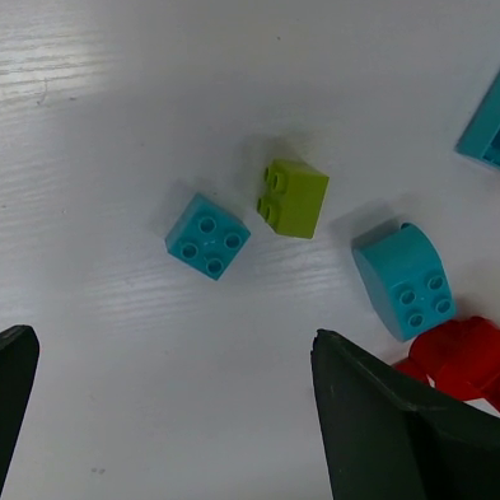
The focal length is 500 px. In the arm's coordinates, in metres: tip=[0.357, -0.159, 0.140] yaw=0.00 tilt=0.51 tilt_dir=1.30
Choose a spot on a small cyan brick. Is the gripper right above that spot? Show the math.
Small cyan brick: at (206, 236)
Spot straight below the gripper: (142, 224)
Error right in the picture ≈ 0.030 m
Error up in the picture ≈ -0.001 m
Picture right, in the arm's axes = (cos(yaw), sin(yaw)) = (cos(0.00), sin(0.00)) = (1.000, 0.000)
Picture up, in the arm's axes = (-sin(yaw), cos(yaw)) = (0.000, 1.000)
Move = error right * picture right + error up * picture up = 0.030 * (1.000, 0.000) + (-0.001) * (0.000, 1.000) = (0.030, -0.001) m
New position = tip + move = (0.357, -0.159) + (0.030, -0.001) = (0.387, -0.160) m
Distance to move = sqrt(0.030^2 + (-0.001)^2) = 0.030 m
Lined up (within 0.02 m)? 0.030 >= 0.02, so no
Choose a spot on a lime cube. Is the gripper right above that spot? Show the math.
Lime cube: at (293, 199)
Spot straight below the gripper: (142, 224)
Error right in the picture ≈ 0.070 m
Error up in the picture ≈ 0.019 m
Picture right, in the arm's axes = (cos(yaw), sin(yaw)) = (cos(0.00), sin(0.00)) = (1.000, 0.000)
Picture up, in the arm's axes = (-sin(yaw), cos(yaw)) = (0.000, 1.000)
Move = error right * picture right + error up * picture up = 0.070 * (1.000, 0.000) + 0.019 * (0.000, 1.000) = (0.070, 0.019) m
New position = tip + move = (0.357, -0.159) + (0.070, 0.019) = (0.427, -0.140) m
Distance to move = sqrt(0.070^2 + 0.019^2) = 0.073 m
Lined up (within 0.02 m)? 0.073 >= 0.02, so no
